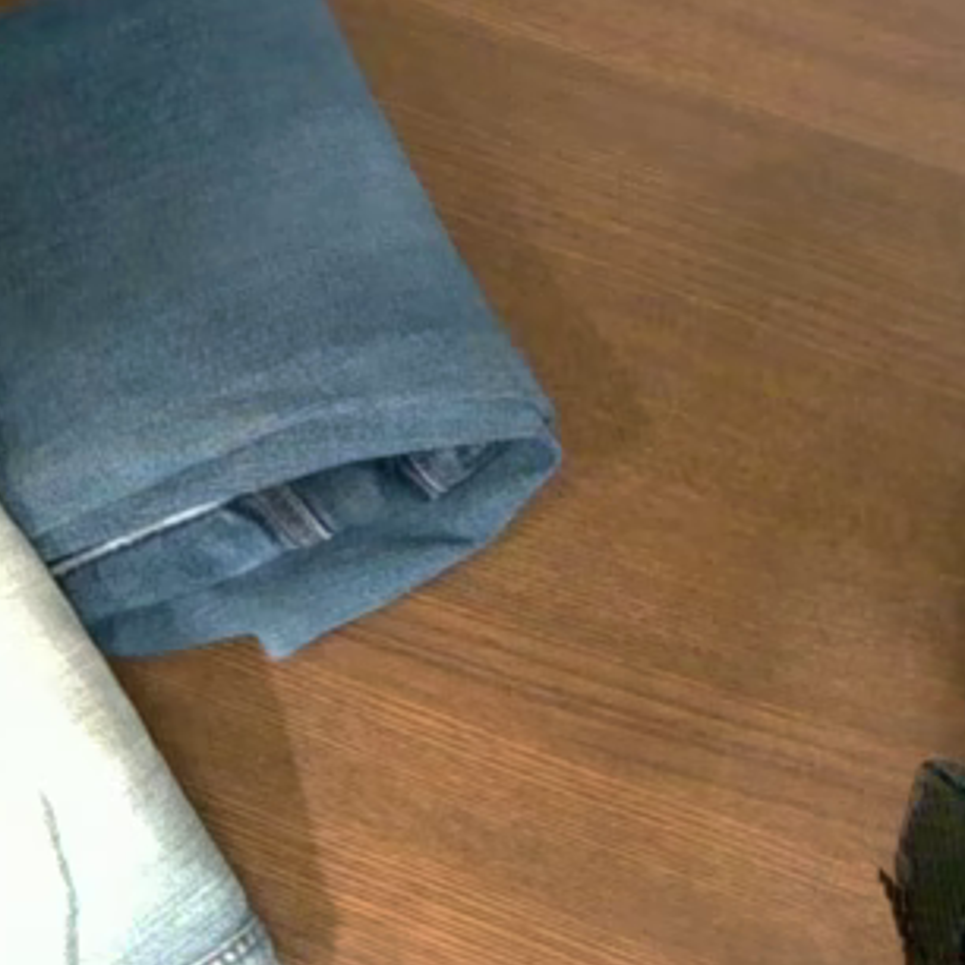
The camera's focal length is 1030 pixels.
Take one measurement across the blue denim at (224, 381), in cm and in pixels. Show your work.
True size ≈ 24.8 cm
Edges: (17, 10), (355, 616)
Size in the image = √((355 − 17)² + (616 − 10)²) = 694 px
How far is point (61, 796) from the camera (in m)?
0.28
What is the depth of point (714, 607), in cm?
35.5
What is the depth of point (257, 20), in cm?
37.5
